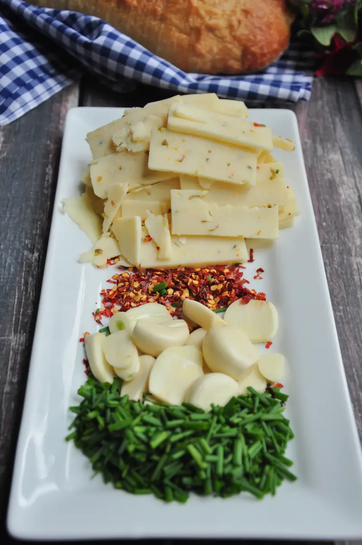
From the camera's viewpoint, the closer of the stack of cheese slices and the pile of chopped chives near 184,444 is the pile of chopped chives.
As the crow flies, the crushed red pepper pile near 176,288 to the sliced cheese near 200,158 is 75 millimeters.
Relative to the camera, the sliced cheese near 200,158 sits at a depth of 427 millimeters.
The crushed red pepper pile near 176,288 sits 416 millimeters from the camera.
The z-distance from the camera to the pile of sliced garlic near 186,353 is 375 millimeters.
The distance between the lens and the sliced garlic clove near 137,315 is 394 millimeters.
